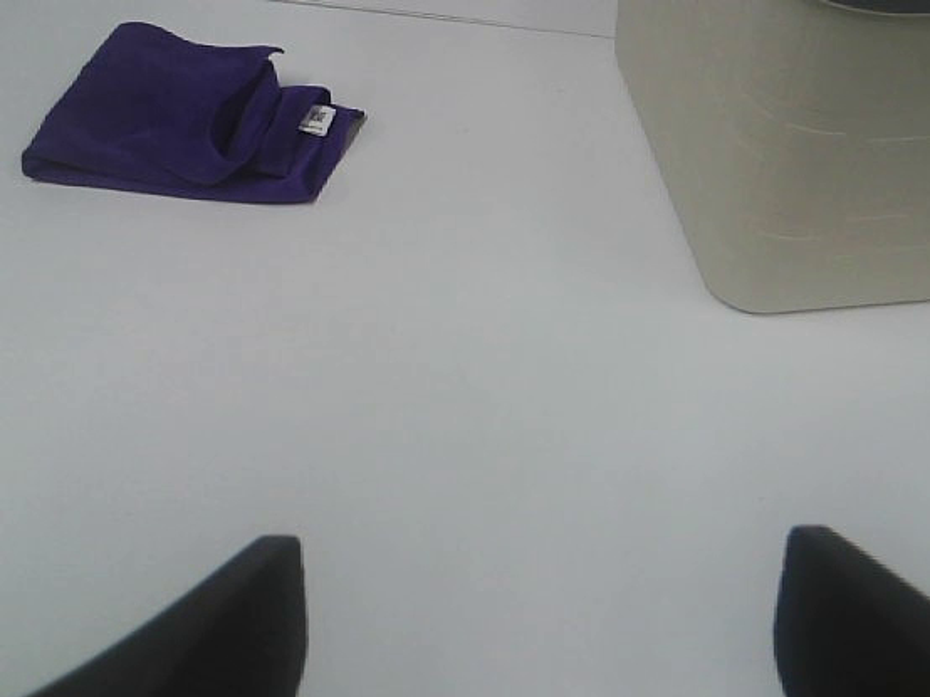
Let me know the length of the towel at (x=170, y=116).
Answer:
182 millimeters
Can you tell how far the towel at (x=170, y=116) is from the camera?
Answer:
551 millimeters
